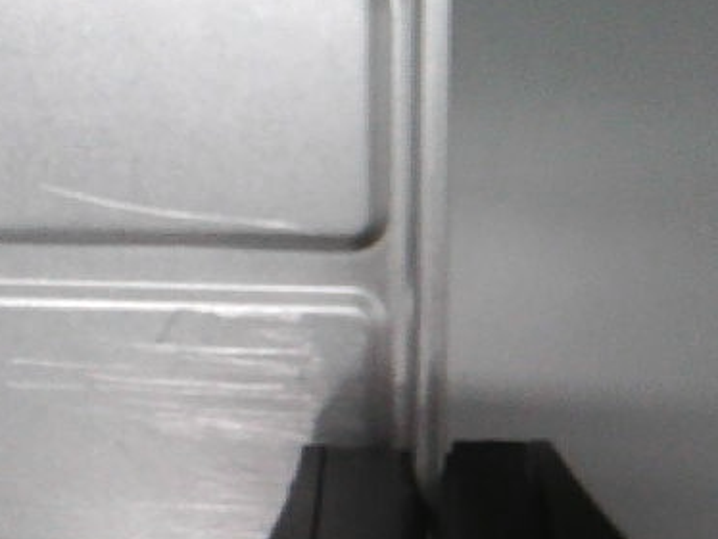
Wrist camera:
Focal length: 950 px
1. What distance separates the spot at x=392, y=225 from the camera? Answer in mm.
117 millimeters.
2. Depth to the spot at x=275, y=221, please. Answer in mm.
120 millimeters.
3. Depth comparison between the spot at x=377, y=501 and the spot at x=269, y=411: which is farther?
The spot at x=269, y=411.
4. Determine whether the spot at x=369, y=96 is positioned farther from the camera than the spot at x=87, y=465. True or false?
False.
